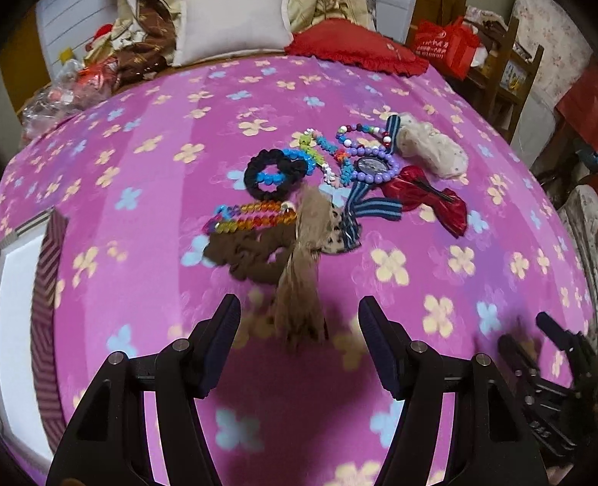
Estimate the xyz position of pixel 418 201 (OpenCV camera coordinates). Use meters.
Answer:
(0.129, -0.045, 0.229)

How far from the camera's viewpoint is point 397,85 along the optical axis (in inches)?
16.61

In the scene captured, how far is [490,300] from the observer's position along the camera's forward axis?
184 mm

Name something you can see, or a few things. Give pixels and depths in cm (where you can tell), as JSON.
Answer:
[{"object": "sheer leopard-print bow", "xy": [302, 285], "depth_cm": 14.9}, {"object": "pink flowered sheet", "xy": [156, 120], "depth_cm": 30.1}, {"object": "striped-edged box", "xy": [46, 269]}]

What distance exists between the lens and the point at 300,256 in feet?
0.53

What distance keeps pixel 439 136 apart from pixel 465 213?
0.13 meters

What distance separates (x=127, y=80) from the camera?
0.48 metres

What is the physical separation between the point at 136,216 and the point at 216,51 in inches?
26.54

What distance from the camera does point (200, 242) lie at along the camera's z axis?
7.82 inches

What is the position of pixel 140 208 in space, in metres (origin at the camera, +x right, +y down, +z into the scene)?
(-0.174, -0.038, 0.213)

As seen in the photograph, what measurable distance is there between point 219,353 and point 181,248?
0.460ft

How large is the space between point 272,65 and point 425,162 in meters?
0.41

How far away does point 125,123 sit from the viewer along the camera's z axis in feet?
1.00

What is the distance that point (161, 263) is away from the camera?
7.30 inches

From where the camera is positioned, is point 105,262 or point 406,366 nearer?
point 406,366

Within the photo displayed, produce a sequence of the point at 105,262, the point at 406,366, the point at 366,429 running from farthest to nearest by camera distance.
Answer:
the point at 105,262
the point at 366,429
the point at 406,366

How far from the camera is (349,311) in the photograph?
0.18m

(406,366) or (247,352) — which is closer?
(406,366)
